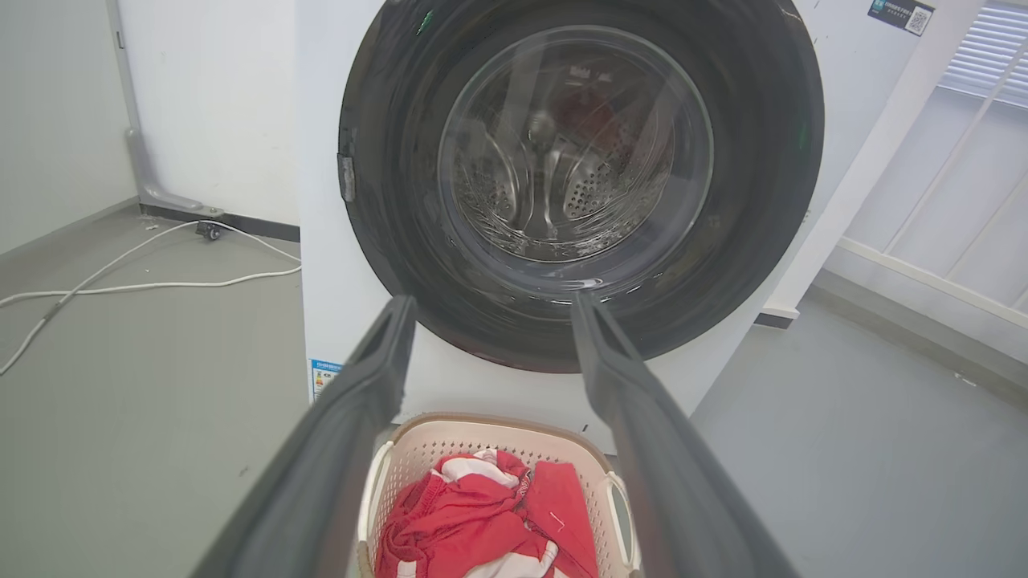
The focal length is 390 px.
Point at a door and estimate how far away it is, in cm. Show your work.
Position in the image: (763, 144)
Endpoints: (340, 186), (813, 186)
Size in the image = 813 - 340 = 473 px
Physical size ~ 48.7 cm
Depth = focal length * physical size / size in the image = 390 * 48.7 / 473 = 40.2 cm
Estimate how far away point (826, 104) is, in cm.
39.3
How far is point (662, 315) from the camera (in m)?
0.489
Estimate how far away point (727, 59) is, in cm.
35.6
